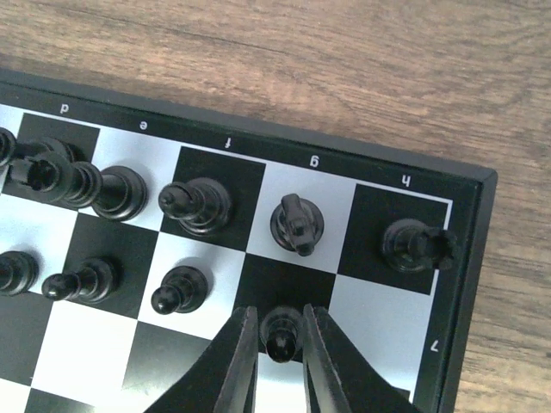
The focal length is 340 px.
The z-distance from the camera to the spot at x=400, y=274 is 0.11 metres.
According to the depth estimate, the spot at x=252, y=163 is 0.12 metres from the camera.
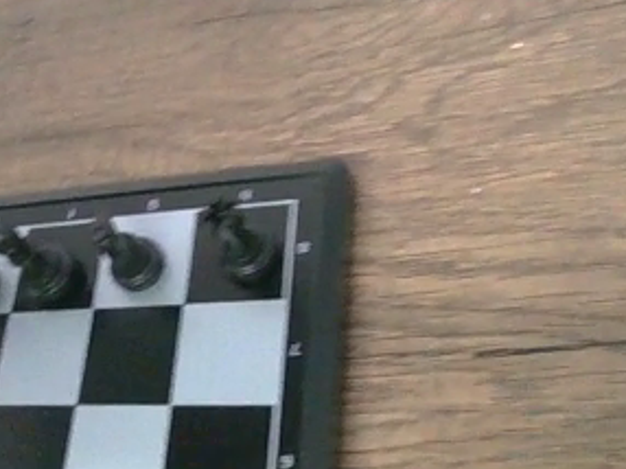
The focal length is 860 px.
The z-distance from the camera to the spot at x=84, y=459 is 0.24 metres.
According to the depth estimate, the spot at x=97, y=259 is 0.27 metres from the camera.
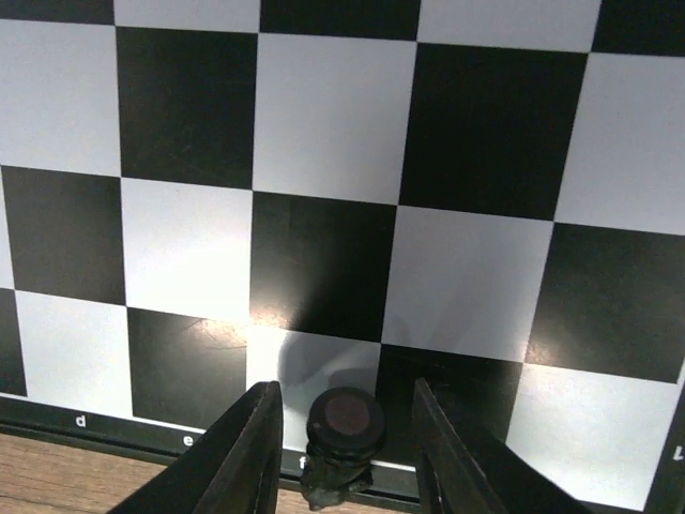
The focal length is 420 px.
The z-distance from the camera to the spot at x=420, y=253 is 0.09 metres.
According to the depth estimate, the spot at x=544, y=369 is 0.09 metres from the camera.
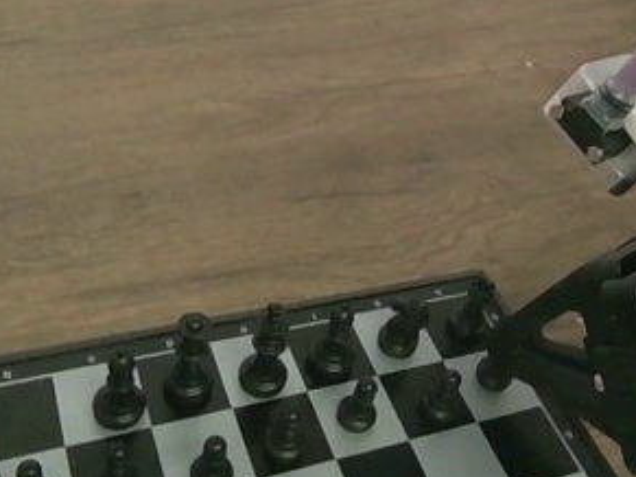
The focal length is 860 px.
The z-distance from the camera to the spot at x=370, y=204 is 0.46 metres.
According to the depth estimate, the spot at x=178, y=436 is 0.33 metres from the camera.
